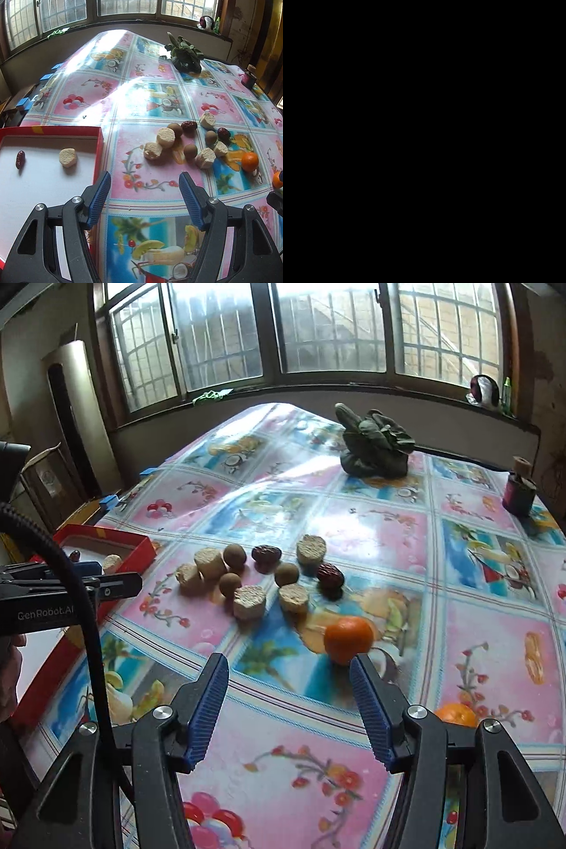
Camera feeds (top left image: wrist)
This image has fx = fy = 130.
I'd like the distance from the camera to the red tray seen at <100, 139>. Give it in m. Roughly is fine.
0.18 m

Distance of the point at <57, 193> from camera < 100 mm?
no

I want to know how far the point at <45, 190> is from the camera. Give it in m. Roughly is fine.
0.15 m

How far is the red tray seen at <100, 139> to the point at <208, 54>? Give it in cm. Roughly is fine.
143 cm

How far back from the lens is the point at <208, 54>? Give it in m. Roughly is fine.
1.03 m

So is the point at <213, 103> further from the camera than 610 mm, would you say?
no

